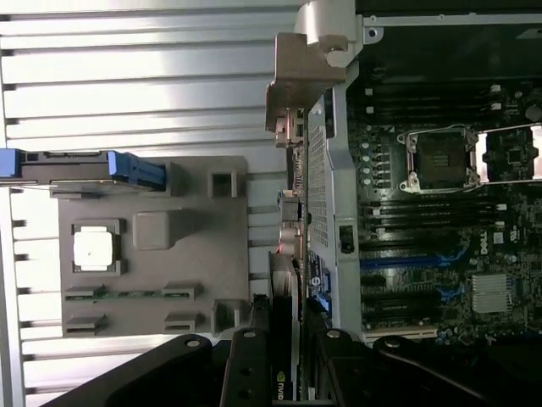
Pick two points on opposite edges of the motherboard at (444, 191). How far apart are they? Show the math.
Actual size: about 30.3 cm
Edges: (444, 84), (444, 343)
Apparent size = 343 - 84 = 259 px
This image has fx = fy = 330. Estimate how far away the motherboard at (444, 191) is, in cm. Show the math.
Depth = focal length * actual size / apparent size = 330 * 30.3 / 259 = 38.6 cm
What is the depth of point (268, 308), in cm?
13.8
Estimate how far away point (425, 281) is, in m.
0.39
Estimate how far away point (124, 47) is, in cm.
39.3
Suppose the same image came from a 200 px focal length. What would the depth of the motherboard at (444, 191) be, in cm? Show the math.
Depth = focal length * actual size / apparent size = 200 * 30.3 / 259 = 23.4 cm
